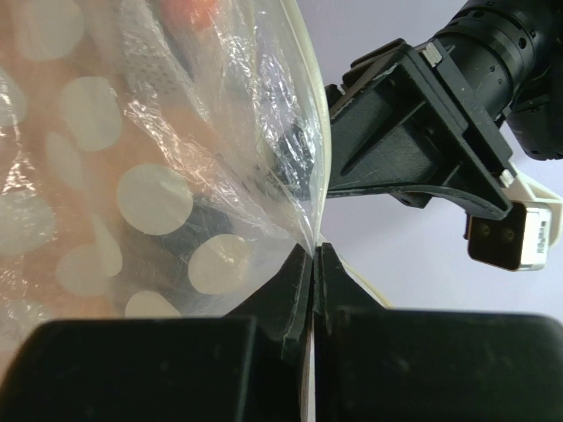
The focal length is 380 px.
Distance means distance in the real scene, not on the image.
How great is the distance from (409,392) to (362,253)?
0.601m

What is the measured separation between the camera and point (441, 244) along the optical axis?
613 millimetres

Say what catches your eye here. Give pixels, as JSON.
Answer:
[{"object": "zipper strip", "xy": [325, 123]}]

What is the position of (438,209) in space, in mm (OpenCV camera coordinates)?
(267, -2, 621)

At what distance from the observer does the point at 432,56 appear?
162mm

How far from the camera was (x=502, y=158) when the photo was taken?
182 millimetres

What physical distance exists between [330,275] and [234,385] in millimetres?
77

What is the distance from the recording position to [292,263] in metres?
0.120

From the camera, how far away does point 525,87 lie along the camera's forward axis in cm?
22.9

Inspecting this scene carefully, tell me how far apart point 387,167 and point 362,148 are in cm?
1.6

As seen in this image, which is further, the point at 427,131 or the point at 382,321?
the point at 427,131

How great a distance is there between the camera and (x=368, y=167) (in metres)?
0.174

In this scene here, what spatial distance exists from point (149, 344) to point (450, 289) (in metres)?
0.649

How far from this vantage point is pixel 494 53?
191 millimetres

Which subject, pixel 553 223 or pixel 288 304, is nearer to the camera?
pixel 288 304

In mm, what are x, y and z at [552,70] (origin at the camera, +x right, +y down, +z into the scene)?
(167, -87, 218)

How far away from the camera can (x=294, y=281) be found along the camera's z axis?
0.104 metres

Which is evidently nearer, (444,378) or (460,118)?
(444,378)
